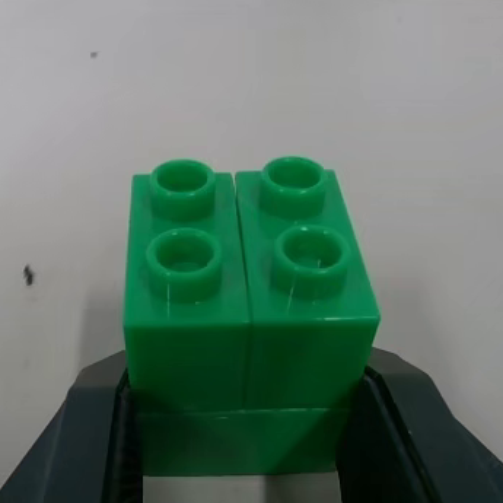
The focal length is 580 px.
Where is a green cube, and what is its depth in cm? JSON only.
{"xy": [185, 321], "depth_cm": 7.5}
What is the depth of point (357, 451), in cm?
8.2
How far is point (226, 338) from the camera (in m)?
0.08
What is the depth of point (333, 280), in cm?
7.5
